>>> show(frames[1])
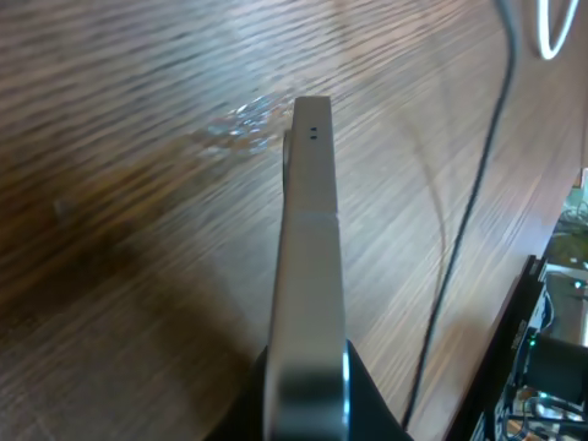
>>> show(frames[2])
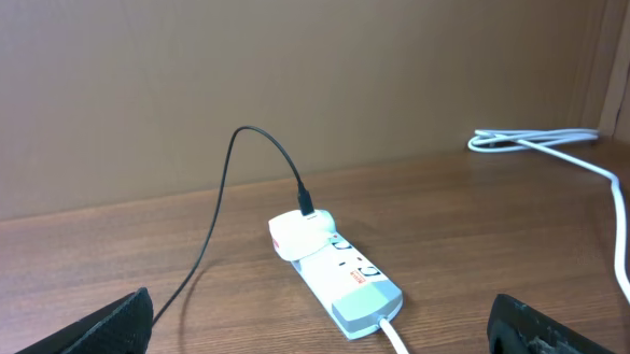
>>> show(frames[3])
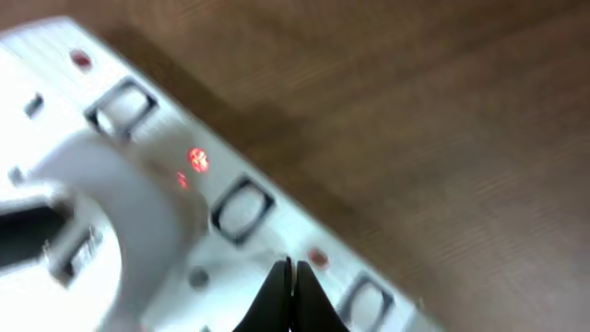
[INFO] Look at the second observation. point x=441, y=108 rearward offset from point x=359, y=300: 30.2 centimeters
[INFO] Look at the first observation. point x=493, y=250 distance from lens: 37.6 centimeters
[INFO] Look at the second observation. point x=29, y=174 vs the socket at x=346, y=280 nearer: the socket at x=346, y=280
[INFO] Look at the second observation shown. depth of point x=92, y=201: 64.5 centimeters
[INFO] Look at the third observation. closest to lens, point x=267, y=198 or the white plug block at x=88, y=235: the white plug block at x=88, y=235
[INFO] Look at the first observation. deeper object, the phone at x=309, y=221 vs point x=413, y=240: point x=413, y=240
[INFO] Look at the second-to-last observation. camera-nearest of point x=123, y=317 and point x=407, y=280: point x=123, y=317
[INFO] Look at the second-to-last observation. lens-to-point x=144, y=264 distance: 45.6 centimeters
